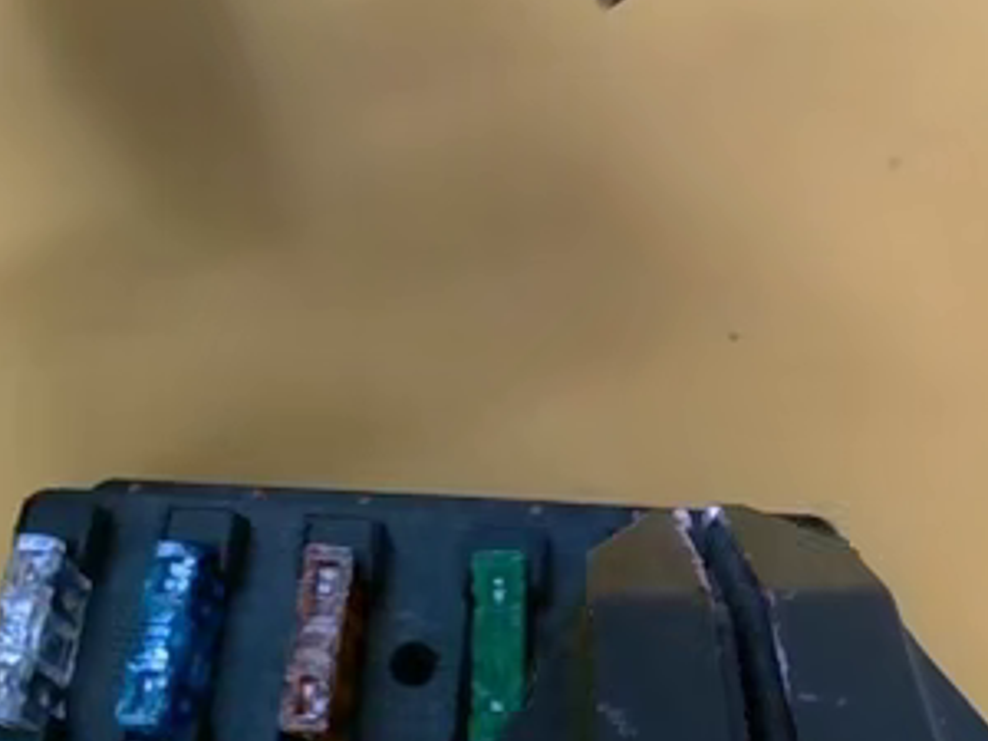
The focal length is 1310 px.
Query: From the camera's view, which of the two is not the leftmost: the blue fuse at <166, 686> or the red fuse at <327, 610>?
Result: the red fuse
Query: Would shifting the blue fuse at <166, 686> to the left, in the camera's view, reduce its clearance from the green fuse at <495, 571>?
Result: no
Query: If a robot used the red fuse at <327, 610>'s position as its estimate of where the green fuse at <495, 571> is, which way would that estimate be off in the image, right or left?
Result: left
